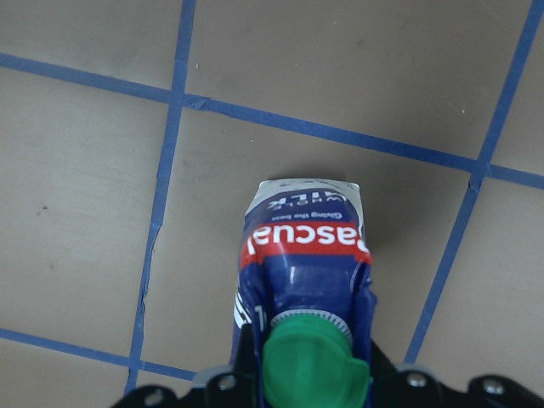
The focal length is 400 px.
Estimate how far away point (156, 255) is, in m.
0.33
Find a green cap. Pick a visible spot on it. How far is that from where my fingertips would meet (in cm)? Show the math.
Where the fingertips would meet: pixel (302, 346), depth ~ 16.0 cm
Green cap: pixel (310, 369), depth ~ 13.1 cm
Forward = object depth - fingertip depth = 13.1 - 16.0 = -2.9 cm
Right of the fingertips ~ 0.0 cm
Down from the fingertips ~ -0.3 cm
Distance = sqrt(forward**2 + right**2 + down**2) = sqrt((-2.9)**2 + 0.0**2 + (-0.3)**2) = 2.9 cm
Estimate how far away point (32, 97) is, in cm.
30.0
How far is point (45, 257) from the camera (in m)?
0.34
